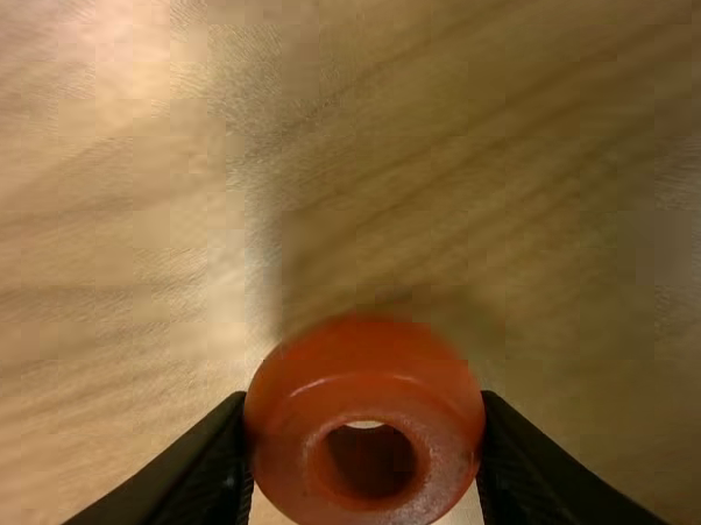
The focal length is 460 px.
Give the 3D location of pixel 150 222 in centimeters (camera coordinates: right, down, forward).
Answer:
(-4.4, -0.9, 10.1)

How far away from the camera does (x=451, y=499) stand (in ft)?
0.254

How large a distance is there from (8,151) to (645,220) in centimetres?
13.7

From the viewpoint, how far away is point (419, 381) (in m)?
0.071

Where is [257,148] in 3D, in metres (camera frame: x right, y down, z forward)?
(-0.019, -0.024, 0.094)

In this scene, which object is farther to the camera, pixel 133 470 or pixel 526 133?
pixel 133 470

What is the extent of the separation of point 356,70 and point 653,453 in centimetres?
12.4

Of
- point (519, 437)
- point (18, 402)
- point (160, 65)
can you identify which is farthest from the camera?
point (18, 402)

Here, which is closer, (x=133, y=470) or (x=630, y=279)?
(x=630, y=279)

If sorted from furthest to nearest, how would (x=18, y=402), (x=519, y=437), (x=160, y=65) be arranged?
(x=18, y=402)
(x=160, y=65)
(x=519, y=437)

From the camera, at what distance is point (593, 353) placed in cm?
10.9

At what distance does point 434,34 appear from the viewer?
8.6cm

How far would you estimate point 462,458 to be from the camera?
7.4 centimetres

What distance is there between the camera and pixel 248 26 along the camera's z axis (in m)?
0.086

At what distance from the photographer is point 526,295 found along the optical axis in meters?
0.104

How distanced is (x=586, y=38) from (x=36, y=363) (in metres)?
0.145

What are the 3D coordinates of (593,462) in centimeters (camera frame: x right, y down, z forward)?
(6.6, 5.5, 12.1)

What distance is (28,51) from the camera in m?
0.089

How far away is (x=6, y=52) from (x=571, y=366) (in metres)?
0.140

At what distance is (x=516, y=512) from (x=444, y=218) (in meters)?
0.057

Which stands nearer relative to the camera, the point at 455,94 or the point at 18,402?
the point at 455,94

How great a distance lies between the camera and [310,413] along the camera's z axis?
0.071 meters
